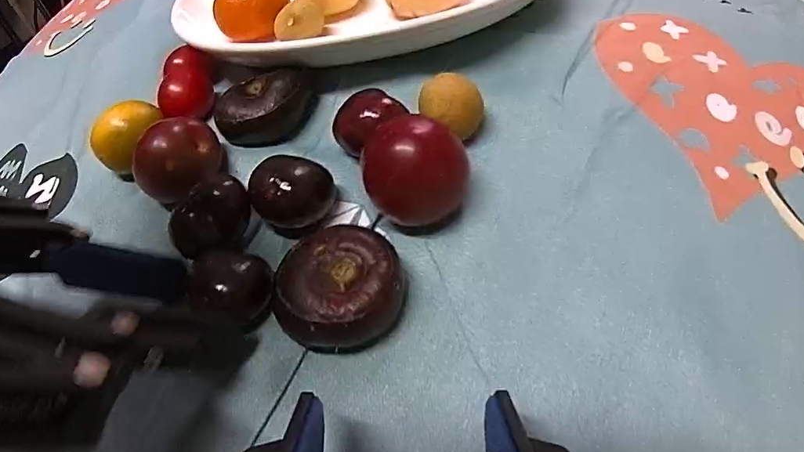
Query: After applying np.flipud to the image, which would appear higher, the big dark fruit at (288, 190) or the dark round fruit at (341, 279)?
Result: the dark round fruit
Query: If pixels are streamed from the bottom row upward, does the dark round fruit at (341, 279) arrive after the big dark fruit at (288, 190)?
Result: no
